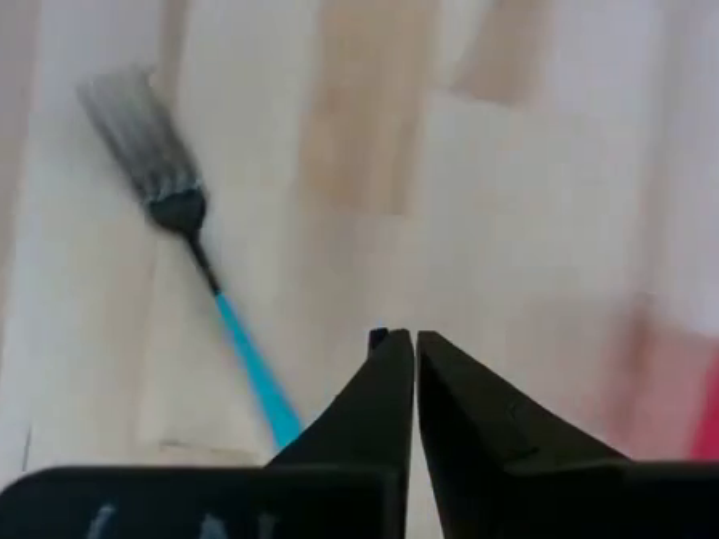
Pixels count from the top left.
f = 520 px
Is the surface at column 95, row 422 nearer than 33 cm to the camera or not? yes
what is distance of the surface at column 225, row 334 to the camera 18.8 cm
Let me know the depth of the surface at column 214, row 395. 18.9 cm
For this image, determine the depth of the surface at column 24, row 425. 18.1 cm
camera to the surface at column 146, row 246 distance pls 18.3 cm
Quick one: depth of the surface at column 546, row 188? 20.2 cm
